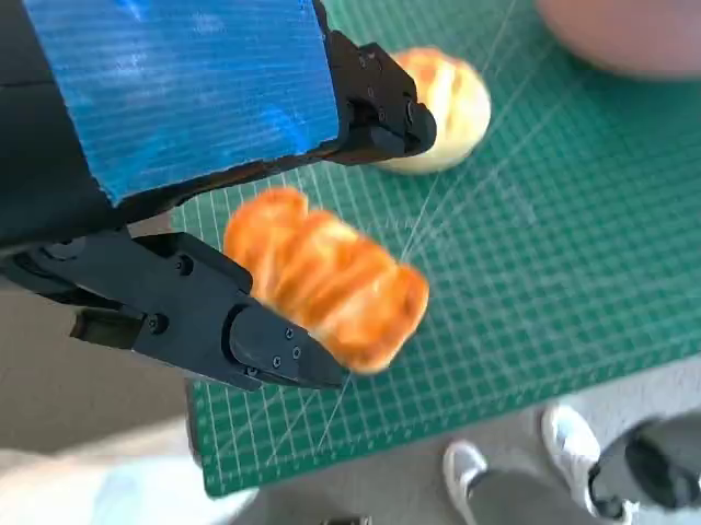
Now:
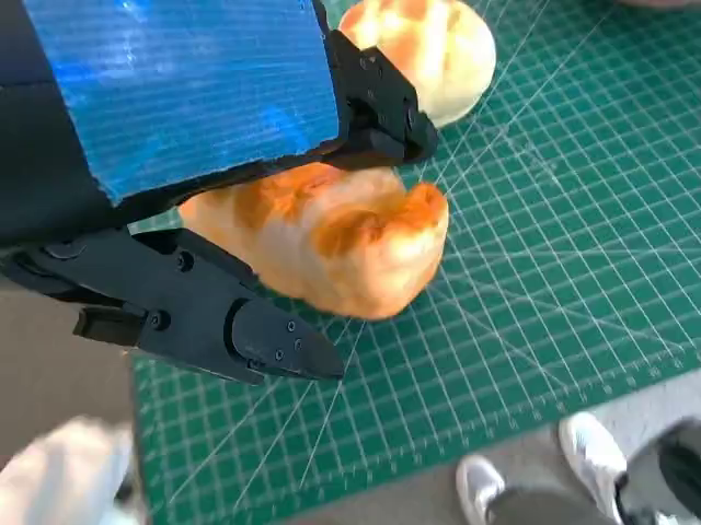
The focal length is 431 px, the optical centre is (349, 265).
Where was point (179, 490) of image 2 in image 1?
[222, 448]
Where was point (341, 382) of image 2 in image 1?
[350, 374]
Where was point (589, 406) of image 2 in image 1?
[543, 401]
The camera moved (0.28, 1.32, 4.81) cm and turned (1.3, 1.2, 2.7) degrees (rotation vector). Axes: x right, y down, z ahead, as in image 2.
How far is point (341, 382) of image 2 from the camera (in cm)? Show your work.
In image 1: (350, 374)
Lens distortion: small
With the camera's turn undone = (350, 374) rotated by (-1.3, -1.2, -2.7) degrees = (346, 385)
Parallax in x = 346 − 341 = 5 px, too small to triangulate
Depth by eye ≈ 17.6 cm
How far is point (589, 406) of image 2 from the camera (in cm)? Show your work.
In image 1: (543, 401)
Lens distortion: small
With the camera's turn undone = (543, 401) rotated by (-1.3, -1.2, -2.7) degrees = (540, 401)
Parallax in x = 540 − 589 = -49 px
Pixels from centre = 540 − 349 = 191 px
Depth = (focal length × move right − pixels from centre × move ahead) / parallax = (431 × 0.28 − 191 × 4.81) / (-49) = (120.68 − 918.71) / (-49) = -798.03 / (-49) = 16.3 cm
